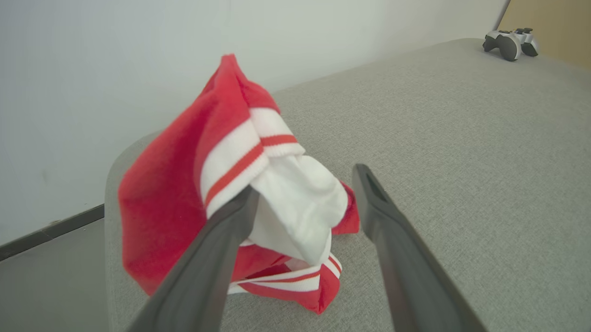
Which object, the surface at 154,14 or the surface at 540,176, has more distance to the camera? the surface at 154,14
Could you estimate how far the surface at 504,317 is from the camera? 16.2 cm
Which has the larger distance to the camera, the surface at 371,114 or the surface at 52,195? the surface at 52,195
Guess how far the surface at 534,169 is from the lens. 26.0 cm
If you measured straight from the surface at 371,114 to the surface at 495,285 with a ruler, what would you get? 24.5 cm
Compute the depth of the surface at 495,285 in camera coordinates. 17.7 cm
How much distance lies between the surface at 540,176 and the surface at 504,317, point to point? 18.2 cm
